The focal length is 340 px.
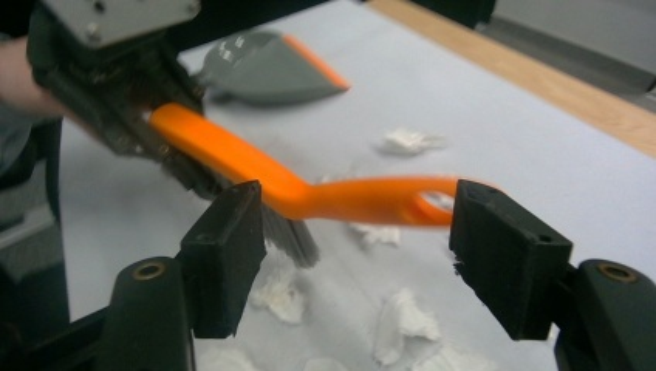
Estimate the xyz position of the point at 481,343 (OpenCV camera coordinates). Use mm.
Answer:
(103, 106, 223)

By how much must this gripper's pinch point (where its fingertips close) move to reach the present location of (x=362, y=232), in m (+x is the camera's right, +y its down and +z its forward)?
(0.021, 0.033, 0.170)

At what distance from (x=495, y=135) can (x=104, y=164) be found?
0.42 meters

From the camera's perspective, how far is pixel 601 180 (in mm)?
301

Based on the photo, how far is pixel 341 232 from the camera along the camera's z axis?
28.8 centimetres

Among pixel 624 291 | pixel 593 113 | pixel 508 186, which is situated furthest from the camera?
pixel 593 113

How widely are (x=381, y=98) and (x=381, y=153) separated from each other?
93mm

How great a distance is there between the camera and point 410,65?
44.1 centimetres

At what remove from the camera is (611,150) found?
0.32 metres

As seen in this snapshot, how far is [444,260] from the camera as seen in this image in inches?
10.38

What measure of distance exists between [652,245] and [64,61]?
1.364 ft

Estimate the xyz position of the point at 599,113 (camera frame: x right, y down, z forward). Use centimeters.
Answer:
(31.4, -8.2, 38.5)

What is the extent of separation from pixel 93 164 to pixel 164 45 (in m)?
0.22

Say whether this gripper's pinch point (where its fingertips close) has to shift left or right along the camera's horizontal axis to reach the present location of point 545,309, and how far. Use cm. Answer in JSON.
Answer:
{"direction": "right", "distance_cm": 3.8}

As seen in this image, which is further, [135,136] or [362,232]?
[362,232]

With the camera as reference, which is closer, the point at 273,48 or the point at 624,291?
the point at 624,291

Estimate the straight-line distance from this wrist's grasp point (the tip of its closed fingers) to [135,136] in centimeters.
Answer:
15.4

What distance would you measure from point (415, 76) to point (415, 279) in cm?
27.3

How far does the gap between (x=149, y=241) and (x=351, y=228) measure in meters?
0.18

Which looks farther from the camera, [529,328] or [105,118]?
[105,118]

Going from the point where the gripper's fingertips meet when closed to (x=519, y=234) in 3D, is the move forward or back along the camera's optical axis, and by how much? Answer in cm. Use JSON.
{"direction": "back", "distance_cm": 4.1}

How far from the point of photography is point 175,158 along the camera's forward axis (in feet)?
0.69

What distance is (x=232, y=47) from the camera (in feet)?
1.59

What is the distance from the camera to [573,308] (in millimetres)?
66

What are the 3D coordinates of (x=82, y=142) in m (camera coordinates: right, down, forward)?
(-0.286, -0.049, 0.390)

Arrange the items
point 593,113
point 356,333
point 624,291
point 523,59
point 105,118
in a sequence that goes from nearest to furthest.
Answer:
point 624,291, point 105,118, point 356,333, point 593,113, point 523,59

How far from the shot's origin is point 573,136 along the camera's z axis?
1.107 ft
